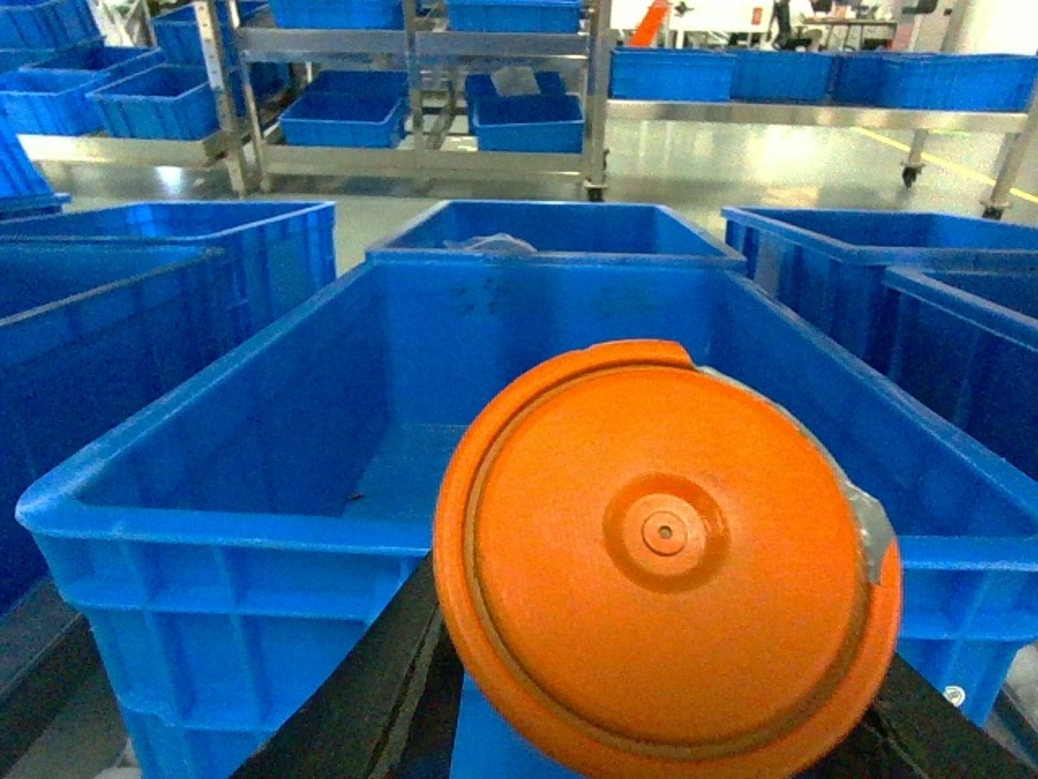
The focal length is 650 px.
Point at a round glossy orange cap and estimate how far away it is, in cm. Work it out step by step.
Location: (660, 601)
Endpoints: (488, 407), (830, 749)
Span in the image = √((830 - 488)² + (749 - 407)²) = 484 px
Real span ≈ 4.6 cm
Distance = focal length · real span / span in the image = 650 · 4.6 / 484 = 6.2 cm
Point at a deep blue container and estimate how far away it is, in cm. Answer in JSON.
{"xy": [819, 260], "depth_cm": 66.0}
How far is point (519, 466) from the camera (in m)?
0.07
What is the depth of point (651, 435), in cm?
6.6
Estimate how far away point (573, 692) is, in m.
0.06
